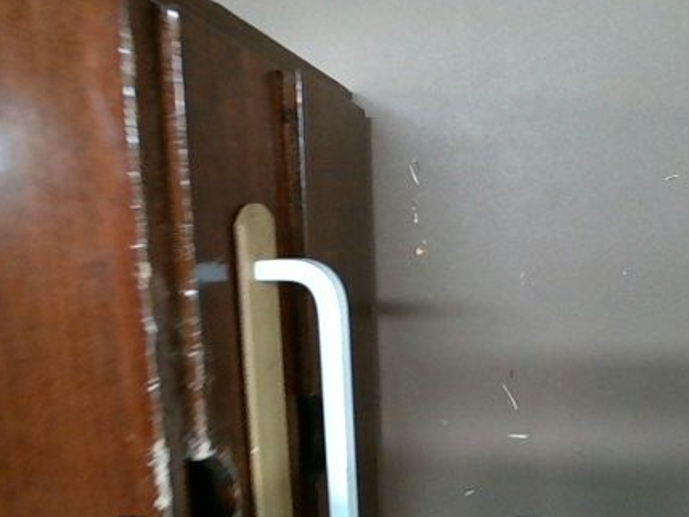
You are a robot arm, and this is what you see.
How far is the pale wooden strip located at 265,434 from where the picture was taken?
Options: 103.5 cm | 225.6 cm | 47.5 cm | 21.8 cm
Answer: 21.8 cm
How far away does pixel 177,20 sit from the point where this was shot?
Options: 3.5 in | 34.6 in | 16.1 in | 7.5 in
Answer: 7.5 in
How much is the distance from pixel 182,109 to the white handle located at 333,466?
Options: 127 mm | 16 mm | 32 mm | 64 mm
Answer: 127 mm
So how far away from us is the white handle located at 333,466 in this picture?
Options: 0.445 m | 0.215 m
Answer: 0.215 m
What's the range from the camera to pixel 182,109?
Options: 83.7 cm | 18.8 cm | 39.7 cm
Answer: 18.8 cm
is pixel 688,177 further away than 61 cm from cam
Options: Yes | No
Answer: No
